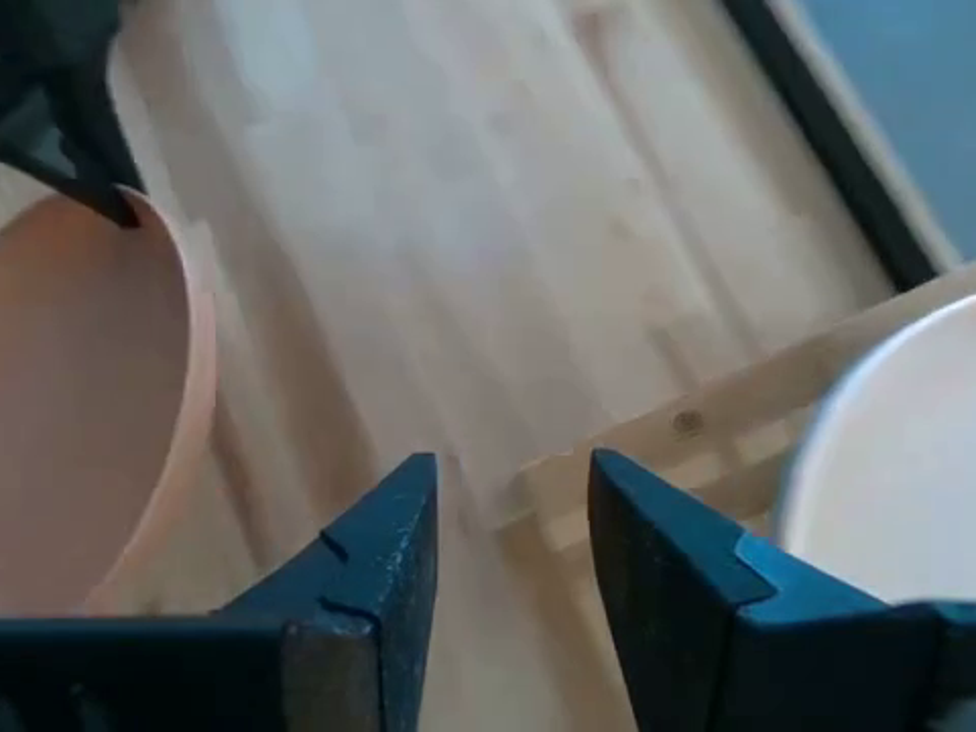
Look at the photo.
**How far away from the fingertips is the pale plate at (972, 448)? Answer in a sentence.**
The distance separating the pale plate at (972, 448) from the fingertips is 16.3 cm.

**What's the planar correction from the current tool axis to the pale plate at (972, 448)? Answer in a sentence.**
To center the pale plate at (972, 448) on the tool axis, the gripper moves 14.0 cm right and 3.4 cm down.

